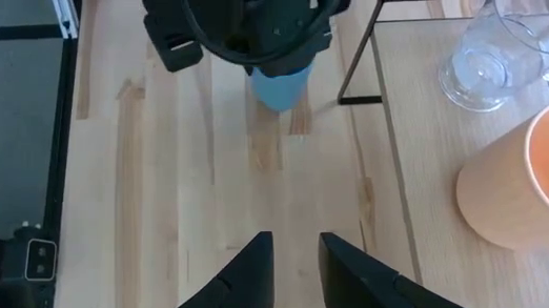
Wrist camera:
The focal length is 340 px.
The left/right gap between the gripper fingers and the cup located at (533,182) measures thirteen centimetres right.
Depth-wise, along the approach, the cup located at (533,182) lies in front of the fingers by eight centimetres.
